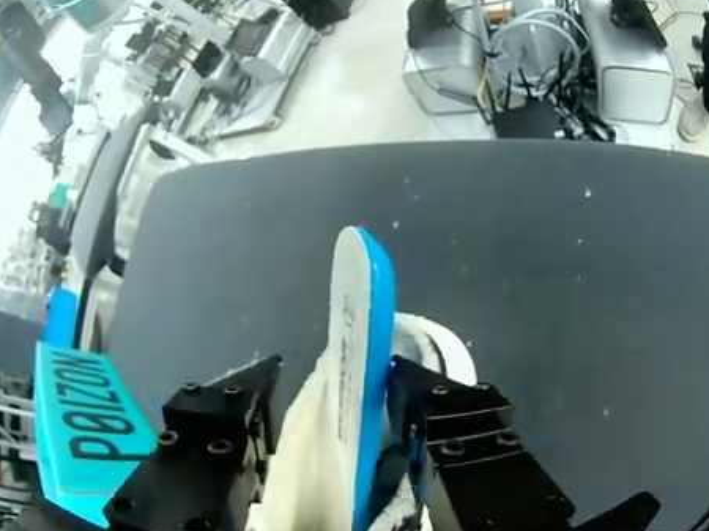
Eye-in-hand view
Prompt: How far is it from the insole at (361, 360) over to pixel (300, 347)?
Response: 5.7 inches

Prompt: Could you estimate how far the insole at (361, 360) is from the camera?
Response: 4.2 inches

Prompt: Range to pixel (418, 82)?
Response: 33.5 inches

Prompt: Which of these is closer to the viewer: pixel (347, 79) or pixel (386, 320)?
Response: pixel (386, 320)

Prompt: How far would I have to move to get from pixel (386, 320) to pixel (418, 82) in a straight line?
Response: 37.0 inches

